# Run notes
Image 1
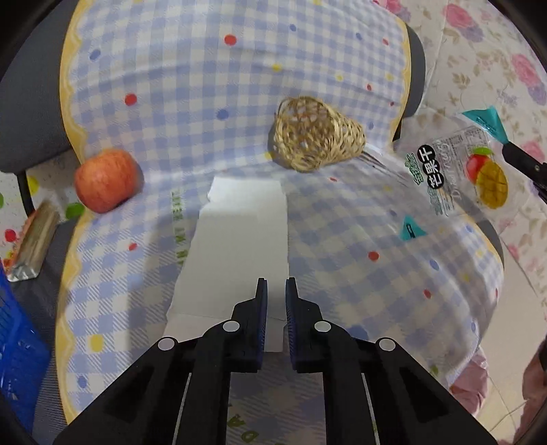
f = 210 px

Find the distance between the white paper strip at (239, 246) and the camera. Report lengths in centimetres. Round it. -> 16 cm
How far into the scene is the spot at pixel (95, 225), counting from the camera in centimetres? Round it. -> 17 cm
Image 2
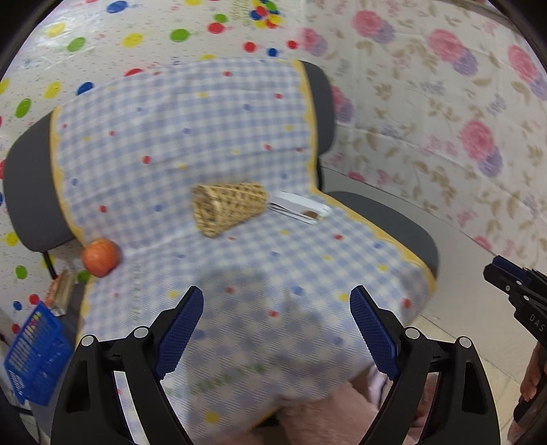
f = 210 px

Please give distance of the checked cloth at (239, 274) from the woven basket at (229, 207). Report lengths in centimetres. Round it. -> 12 cm
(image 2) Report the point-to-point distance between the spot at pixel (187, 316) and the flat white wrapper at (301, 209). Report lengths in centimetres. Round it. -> 36 cm
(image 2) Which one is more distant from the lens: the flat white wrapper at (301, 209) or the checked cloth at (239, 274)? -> The flat white wrapper
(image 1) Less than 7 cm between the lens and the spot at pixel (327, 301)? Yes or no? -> No
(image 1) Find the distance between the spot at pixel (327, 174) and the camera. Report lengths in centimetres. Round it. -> 26 cm
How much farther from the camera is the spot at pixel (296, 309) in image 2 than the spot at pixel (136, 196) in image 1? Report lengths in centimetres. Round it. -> 4 cm
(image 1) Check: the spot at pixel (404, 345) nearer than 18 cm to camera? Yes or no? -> Yes
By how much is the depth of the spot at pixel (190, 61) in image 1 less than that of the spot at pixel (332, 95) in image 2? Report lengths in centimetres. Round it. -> 29 cm
